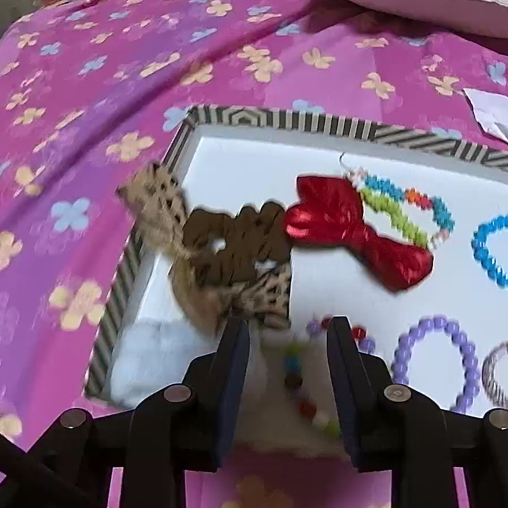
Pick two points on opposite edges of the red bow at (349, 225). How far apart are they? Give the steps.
Actual size ≈ 10.0 cm
Endpoints: (300, 199), (431, 268)
Apparent size = sqrt((431 - 300)^2 + (268 - 199)^2) = 148 px
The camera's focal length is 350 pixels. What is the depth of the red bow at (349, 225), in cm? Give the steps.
Depth = focal length * actual size / apparent size = 350 * 10.0 / 148 = 23.6 cm
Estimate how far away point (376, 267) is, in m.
0.213
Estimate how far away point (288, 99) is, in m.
0.325
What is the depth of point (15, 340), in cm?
19.1
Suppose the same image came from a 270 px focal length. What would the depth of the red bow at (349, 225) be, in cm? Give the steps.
Depth = focal length * actual size / apparent size = 270 * 10.0 / 148 = 18.2 cm
